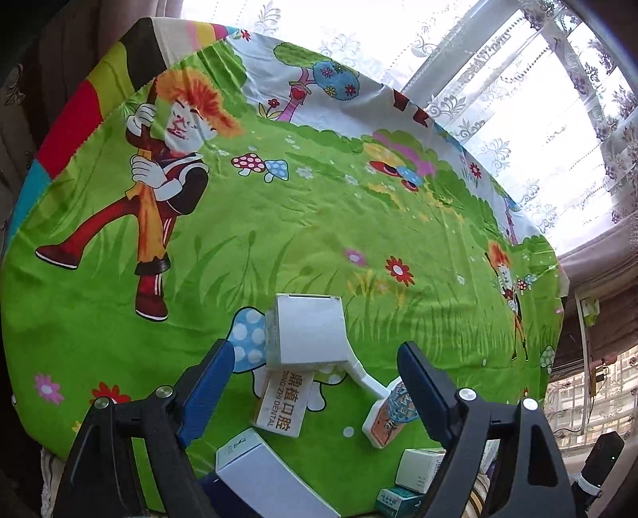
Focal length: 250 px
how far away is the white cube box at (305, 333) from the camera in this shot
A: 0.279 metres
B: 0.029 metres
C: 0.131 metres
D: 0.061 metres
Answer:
C
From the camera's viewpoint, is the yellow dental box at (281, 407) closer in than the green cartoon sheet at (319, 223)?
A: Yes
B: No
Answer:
A
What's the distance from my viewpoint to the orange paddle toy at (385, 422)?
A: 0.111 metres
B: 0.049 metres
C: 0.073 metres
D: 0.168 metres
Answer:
D
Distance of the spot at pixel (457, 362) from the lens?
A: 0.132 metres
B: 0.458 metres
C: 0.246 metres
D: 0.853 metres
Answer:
C
